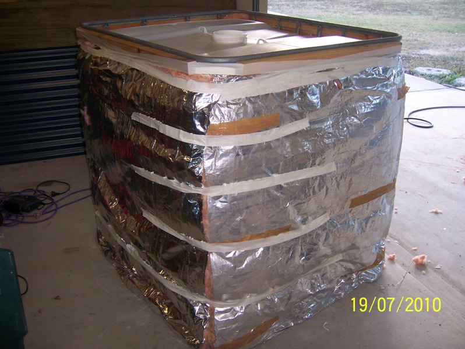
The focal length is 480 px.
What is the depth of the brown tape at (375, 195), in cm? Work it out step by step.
Edges: (349, 206), (395, 184)
Physical size ≈ 22.6 cm
Apparent size = √((395 - 349)² + (206 - 184)²) = 51 px
Depth = focal length · physical size / apparent size = 480 · 22.6 / 51 = 212.7 cm
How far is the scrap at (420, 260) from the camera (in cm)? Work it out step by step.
Edges: (412, 259), (427, 259)
Physical size ≈ 7.6 cm
Apparent size = 427 - 412 = 15 px
Depth = focal length · physical size / apparent size = 480 · 7.6 / 15 = 243.2 cm
